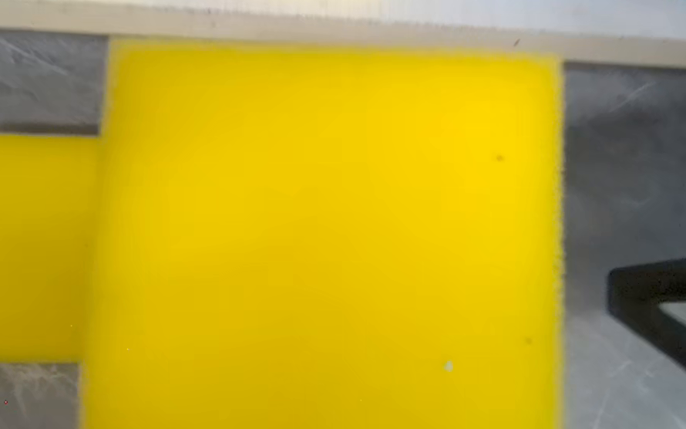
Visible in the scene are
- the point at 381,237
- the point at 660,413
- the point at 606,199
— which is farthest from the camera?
the point at 606,199

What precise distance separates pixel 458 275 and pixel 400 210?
0.013m

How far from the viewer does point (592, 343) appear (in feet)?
0.795

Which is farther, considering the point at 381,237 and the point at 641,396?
the point at 641,396

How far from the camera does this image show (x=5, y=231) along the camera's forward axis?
0.198 m

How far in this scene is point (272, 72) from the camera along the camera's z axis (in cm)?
8.1

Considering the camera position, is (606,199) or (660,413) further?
(606,199)

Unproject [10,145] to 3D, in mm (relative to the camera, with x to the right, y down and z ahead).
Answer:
(-137, -26, 208)

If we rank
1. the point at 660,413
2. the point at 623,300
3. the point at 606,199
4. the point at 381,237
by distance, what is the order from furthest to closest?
the point at 606,199 → the point at 660,413 → the point at 623,300 → the point at 381,237

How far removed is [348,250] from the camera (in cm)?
7.8

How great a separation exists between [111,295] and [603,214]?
0.249 m

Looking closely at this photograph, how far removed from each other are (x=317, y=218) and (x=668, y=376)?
23.4 centimetres

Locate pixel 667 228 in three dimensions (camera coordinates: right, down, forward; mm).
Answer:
(162, 6, 266)

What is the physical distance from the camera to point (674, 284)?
0.499 ft

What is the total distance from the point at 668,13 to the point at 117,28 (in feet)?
0.736

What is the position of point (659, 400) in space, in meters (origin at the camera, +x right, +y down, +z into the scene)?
(0.142, 0.078, 0.238)

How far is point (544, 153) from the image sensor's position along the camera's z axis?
0.082 m

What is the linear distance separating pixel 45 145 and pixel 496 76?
0.638 feet

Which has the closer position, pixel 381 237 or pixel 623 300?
pixel 381 237

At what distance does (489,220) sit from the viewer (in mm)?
79

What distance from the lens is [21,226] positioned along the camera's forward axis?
0.652ft

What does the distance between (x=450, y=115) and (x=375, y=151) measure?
13 millimetres

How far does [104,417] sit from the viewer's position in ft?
0.240
